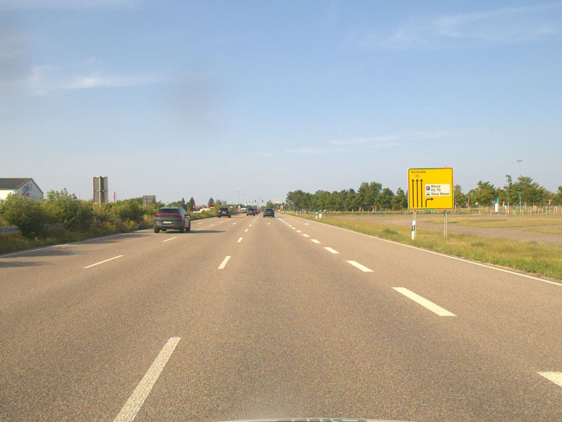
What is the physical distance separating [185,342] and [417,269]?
950cm

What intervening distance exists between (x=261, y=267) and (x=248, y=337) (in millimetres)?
8359

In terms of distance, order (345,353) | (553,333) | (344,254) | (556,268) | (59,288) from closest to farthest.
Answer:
1. (345,353)
2. (553,333)
3. (59,288)
4. (556,268)
5. (344,254)

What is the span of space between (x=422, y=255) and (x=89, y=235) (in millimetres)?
17536

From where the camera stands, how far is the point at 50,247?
22.3m

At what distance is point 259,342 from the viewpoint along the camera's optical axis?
21.9 ft

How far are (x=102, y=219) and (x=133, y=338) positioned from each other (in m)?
29.0

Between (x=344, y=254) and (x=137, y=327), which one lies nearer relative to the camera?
(x=137, y=327)

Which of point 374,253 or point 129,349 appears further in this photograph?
point 374,253

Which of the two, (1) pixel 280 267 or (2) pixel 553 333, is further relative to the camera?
(1) pixel 280 267

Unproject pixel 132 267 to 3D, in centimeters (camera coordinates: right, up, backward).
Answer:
(-396, -142, -1518)

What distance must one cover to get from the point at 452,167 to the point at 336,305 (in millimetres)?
23834

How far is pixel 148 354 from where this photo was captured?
20.0 feet

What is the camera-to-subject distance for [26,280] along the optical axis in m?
12.4

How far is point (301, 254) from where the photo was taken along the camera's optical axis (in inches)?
769

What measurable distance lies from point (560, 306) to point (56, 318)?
7850 millimetres

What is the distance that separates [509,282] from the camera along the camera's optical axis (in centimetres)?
1232

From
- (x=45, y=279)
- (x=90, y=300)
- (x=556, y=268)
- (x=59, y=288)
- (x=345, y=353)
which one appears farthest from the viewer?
(x=556, y=268)

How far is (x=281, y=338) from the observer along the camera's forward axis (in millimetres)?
6805

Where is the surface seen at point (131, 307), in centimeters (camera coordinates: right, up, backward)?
(-235, -145, -899)

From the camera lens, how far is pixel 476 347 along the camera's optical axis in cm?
639

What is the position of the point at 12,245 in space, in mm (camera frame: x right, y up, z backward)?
(-9531, -1184, -20347)

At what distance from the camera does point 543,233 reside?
44240 mm
